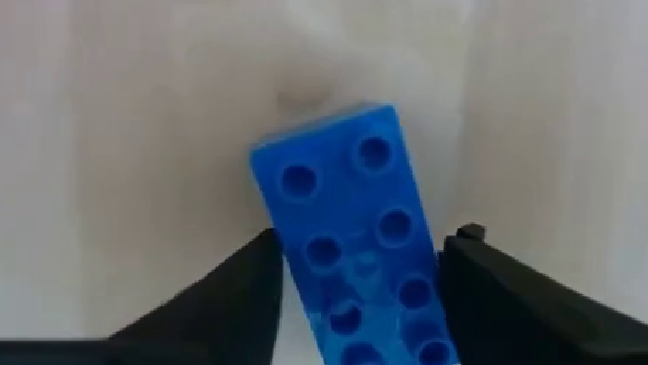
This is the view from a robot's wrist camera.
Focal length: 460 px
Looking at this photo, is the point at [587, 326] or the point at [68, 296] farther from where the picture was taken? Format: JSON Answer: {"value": "point at [68, 296]"}
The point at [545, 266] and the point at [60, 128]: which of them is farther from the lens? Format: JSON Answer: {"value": "point at [545, 266]"}
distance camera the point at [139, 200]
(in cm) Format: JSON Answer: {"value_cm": 10.8}
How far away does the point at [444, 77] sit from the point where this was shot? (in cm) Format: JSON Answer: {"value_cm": 11.1}
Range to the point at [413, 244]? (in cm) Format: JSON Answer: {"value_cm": 9.7}
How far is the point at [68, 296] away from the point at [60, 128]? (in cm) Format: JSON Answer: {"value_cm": 4.1}
